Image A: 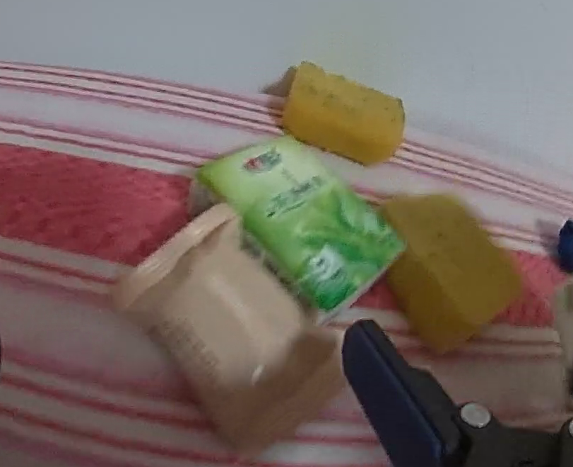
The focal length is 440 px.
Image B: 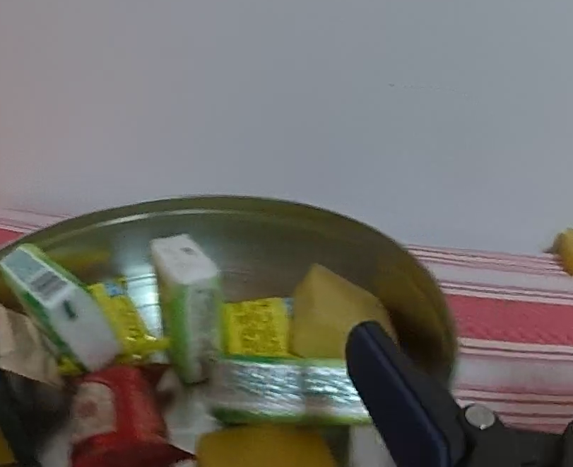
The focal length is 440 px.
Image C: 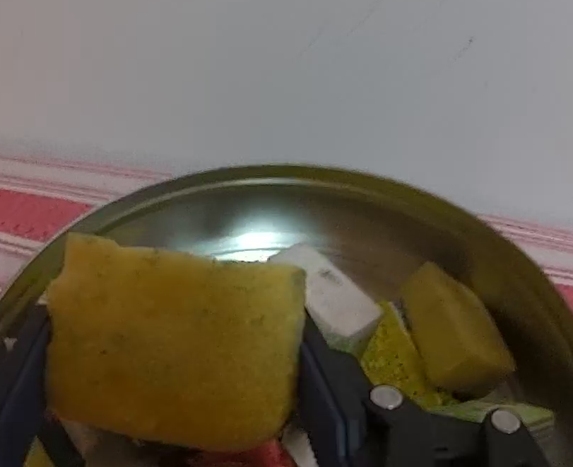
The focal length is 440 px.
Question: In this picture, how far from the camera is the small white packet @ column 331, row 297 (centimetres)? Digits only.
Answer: 16.4

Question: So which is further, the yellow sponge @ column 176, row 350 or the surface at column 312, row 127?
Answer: surface at column 312, row 127

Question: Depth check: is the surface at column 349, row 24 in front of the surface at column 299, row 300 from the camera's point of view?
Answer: Nope

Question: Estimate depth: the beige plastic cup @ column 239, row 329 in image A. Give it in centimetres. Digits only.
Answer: 12.5

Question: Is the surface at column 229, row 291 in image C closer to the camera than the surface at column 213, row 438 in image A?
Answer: Yep

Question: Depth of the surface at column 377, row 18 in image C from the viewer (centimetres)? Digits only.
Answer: 26.4

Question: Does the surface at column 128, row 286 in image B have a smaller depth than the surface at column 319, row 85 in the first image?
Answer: Nope

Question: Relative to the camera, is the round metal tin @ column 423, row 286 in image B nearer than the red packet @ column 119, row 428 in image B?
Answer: Nope

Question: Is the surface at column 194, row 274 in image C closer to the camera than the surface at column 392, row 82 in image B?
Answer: Yep

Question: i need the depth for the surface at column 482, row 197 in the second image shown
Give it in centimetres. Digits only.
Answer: 36.3

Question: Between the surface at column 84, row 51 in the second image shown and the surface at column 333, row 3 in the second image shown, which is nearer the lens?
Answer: surface at column 333, row 3 in the second image shown

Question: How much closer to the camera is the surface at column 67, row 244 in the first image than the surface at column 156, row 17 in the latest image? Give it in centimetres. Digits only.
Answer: 12.4

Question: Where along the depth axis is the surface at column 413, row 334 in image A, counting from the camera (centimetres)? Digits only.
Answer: 17.6

